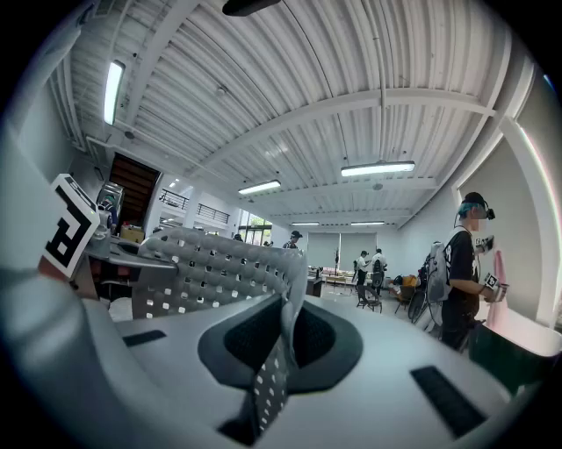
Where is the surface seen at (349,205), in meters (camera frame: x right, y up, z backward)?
(2.092, 0.705, -3.915)

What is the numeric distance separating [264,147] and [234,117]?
0.710 m

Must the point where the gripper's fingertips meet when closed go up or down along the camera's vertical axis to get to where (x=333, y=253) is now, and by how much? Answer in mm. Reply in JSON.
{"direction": "down", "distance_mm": 1013}

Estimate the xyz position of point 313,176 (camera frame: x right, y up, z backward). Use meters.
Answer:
(0.630, 1.109, -2.723)

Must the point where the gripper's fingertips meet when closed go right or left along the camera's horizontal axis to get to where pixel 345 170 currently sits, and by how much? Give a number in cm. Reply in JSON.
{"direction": "right", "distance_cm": 97.0}

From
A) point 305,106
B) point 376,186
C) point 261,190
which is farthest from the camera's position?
point 261,190

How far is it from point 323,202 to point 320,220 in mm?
1025

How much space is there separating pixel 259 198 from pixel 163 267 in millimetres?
3978

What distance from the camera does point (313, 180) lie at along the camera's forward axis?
2850mm

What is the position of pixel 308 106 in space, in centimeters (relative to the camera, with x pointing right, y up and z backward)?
(29.3, 144.2, -123.0)

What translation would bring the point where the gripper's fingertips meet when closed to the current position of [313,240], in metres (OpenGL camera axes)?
(1.265, -0.508, -5.515)

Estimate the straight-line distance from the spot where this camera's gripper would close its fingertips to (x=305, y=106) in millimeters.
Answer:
1921

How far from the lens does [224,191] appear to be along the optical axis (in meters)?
3.766

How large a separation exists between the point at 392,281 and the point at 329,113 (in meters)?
5.575

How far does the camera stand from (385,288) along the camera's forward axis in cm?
417.9

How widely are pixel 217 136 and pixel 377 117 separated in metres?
2.369

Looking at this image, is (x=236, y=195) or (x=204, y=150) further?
(x=236, y=195)

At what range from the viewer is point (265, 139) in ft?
6.185

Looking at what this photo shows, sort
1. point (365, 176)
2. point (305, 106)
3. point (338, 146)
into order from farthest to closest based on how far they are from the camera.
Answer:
point (365, 176), point (338, 146), point (305, 106)

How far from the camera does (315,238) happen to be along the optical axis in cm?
557.9

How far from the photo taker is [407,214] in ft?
11.025

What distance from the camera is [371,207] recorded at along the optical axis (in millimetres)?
3801

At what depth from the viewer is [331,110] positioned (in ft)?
3.727

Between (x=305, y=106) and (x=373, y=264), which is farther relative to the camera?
(x=373, y=264)

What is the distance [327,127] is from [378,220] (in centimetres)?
400.6

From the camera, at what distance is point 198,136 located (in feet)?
5.711

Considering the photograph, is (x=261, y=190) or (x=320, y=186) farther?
(x=261, y=190)
